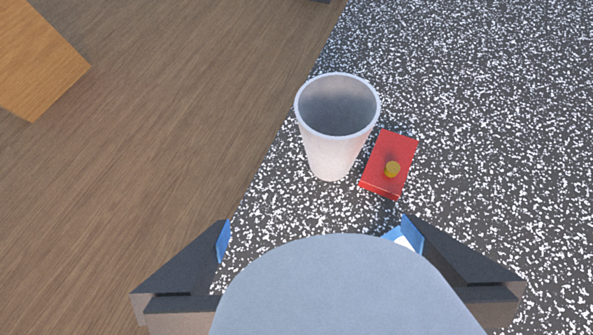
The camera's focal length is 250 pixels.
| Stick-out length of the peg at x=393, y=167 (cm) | 1.0 cm |
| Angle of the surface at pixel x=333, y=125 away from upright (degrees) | 6 degrees |
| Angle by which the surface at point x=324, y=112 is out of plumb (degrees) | 6 degrees |
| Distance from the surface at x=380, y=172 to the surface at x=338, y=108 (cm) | 8.2 cm |
